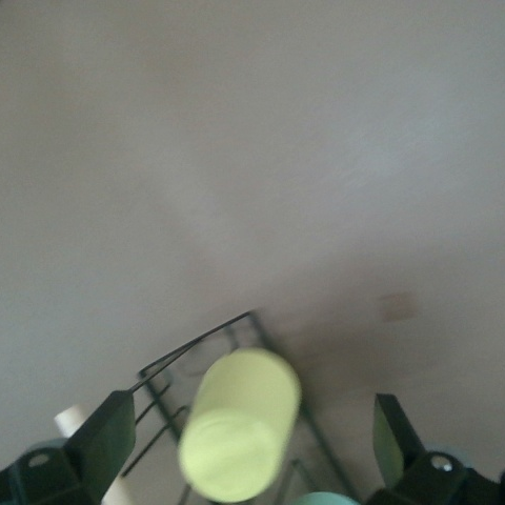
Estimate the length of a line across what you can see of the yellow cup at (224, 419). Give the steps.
Real span ≈ 6.3 cm
Edge pixels: (191, 407), (287, 443)
Span in pixels = √((287 - 191)² + (443 - 407)²) = 103 px
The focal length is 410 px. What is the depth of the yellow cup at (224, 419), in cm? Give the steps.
Depth = focal length · real span / span in pixels = 410 · 6.3 / 103 = 25.1 cm
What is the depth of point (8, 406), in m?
0.434
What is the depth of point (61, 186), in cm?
40.0
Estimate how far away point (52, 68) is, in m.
0.390
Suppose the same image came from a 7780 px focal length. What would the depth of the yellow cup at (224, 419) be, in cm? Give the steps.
Depth = focal length · real span / span in pixels = 7780 · 6.3 / 103 = 475.9 cm
